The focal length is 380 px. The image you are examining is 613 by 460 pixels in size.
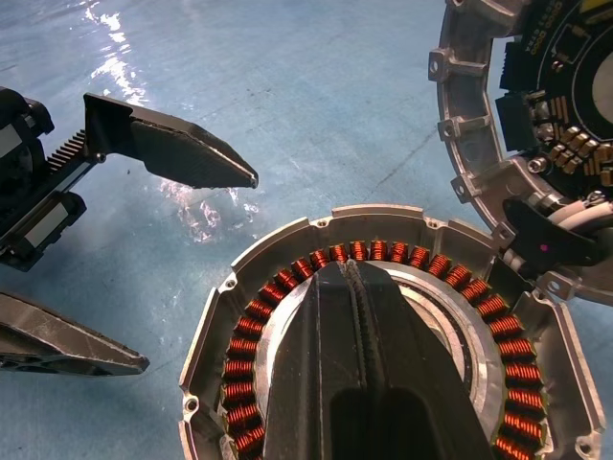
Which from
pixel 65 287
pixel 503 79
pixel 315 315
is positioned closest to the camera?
pixel 315 315

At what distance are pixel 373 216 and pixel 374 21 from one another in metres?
0.236

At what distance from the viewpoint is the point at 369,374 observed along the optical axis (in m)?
0.062

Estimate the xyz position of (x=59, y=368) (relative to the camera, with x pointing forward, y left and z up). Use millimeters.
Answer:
(101, 66, -37)

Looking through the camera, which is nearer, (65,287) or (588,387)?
(588,387)

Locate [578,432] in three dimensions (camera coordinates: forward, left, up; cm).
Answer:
(8.6, -6.3, -4.6)

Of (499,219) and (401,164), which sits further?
(401,164)

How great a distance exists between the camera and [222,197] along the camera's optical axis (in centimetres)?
19.1

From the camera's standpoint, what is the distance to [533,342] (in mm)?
102

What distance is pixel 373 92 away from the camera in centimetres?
23.2

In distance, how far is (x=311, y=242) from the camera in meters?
0.132

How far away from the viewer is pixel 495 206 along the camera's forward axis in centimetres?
10.6

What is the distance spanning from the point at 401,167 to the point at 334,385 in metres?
0.145

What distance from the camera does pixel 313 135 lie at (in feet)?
0.698

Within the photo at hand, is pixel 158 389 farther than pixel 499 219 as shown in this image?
Yes

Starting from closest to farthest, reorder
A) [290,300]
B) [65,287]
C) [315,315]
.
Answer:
1. [315,315]
2. [290,300]
3. [65,287]

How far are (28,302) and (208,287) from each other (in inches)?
2.70

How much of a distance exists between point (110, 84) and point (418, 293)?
29.1cm

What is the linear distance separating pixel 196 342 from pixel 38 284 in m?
0.109

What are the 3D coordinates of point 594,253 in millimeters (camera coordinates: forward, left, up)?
(84, -66, -5)

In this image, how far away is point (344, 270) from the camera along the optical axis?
3.91 inches

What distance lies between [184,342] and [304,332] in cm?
8.9

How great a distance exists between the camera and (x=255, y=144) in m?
0.215
